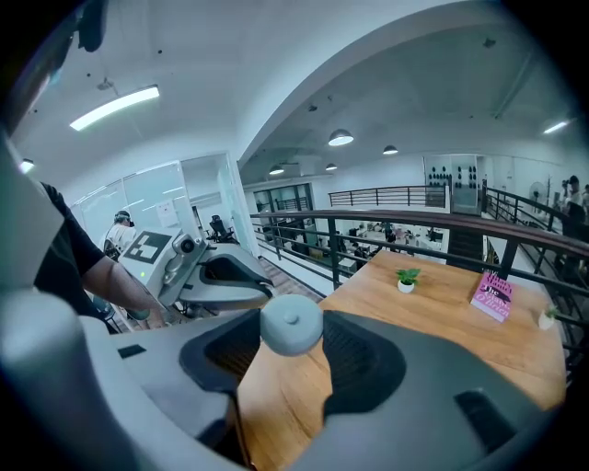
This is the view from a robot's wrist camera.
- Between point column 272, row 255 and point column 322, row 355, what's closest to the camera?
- Point column 322, row 355.
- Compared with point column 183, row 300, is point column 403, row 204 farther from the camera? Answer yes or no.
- Yes.
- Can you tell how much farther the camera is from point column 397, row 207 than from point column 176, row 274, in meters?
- 5.03 m.
